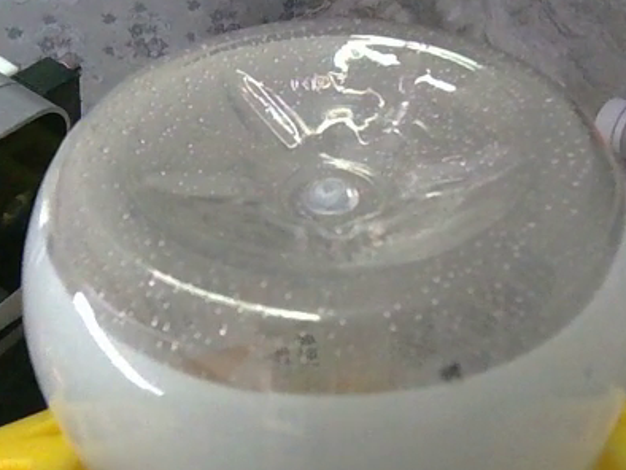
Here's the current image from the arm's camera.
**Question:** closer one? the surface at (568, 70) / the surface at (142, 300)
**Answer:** surface at (142, 300)

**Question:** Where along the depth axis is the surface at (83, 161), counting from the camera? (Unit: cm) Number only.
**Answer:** 7.6

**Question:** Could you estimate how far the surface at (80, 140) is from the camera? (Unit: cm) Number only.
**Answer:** 7.9

